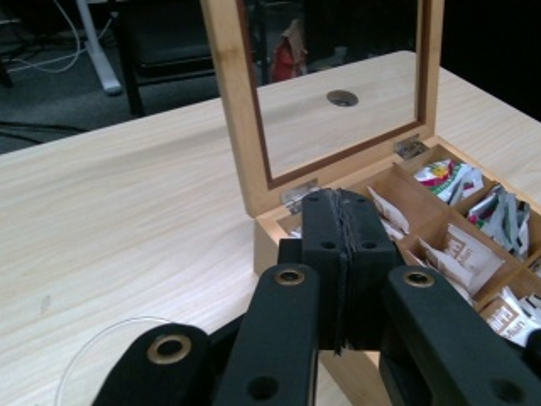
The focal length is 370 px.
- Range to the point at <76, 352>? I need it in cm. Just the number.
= 28.9
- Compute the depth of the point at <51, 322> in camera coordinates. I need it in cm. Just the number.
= 30.5
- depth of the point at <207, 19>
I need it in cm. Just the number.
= 23.0
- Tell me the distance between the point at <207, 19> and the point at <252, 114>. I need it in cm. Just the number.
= 6.5
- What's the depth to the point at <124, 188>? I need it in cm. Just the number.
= 41.1
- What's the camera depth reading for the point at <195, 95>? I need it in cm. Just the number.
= 163.0
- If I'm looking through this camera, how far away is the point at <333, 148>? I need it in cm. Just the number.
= 31.9
